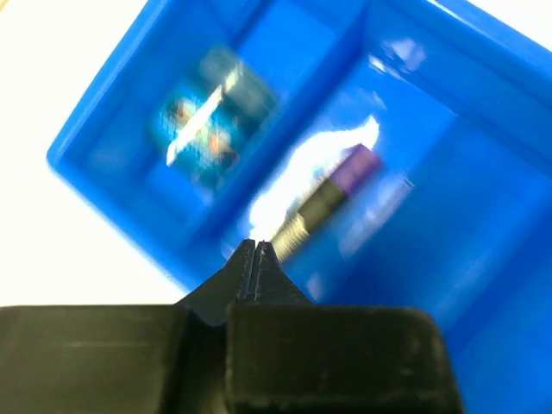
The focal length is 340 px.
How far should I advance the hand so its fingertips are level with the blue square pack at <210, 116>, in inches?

The fingertips would draw level with the blue square pack at <210, 116> after a forward move of 3.0 in.

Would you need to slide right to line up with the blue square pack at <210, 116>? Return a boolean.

False

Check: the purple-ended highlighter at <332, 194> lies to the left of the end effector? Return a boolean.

False

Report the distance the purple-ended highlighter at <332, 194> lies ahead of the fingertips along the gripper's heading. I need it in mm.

The axial distance from the jaws to the purple-ended highlighter at <332, 194> is 66 mm.

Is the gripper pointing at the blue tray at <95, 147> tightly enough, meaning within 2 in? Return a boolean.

False

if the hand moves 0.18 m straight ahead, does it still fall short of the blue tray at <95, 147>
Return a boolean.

False

